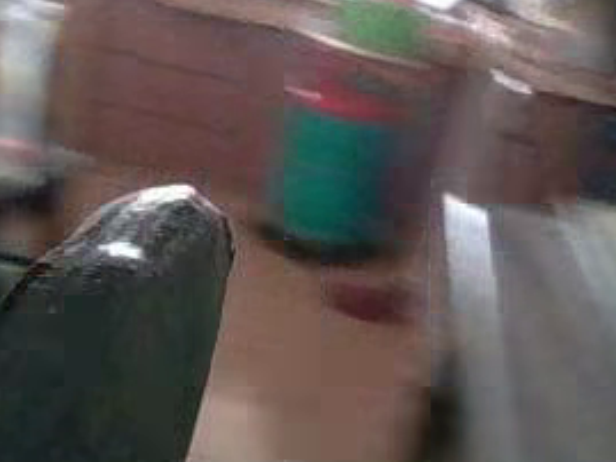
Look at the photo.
how far away is pixel x=99, y=330 from the camera in this shot
Give it in mm. A rough figure will do. Return JSON.
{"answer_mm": 73}
how far away is pixel x=566, y=248 from the camera in this shot
Give it in mm. A rough figure will do. Return JSON.
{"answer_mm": 525}
how far away is pixel x=477, y=344 from the camera in this shot
Give it in mm. A rough figure will do. Return JSON.
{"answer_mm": 389}
how far away is pixel x=90, y=346 from the camera in this shot
Give it in mm. A rough figure will do. Return JSON.
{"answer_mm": 72}
how far away is pixel x=493, y=401 from the camera in this shot
Give it in mm. A rough figure will do. Return JSON.
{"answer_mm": 344}
